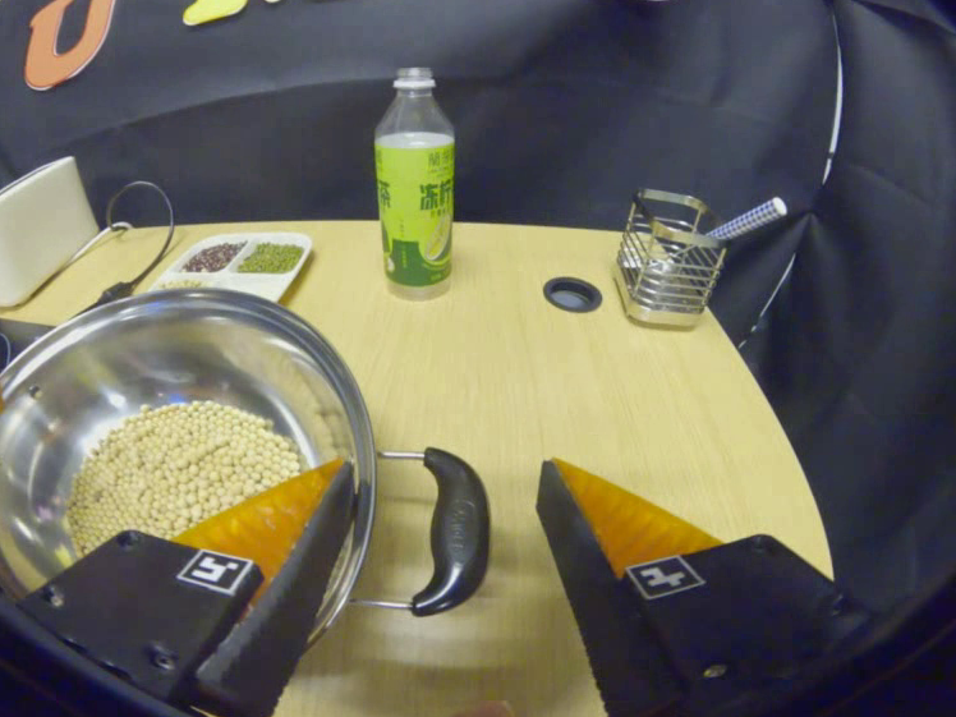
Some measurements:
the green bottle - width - 59 millimetres
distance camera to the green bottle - 278 millimetres
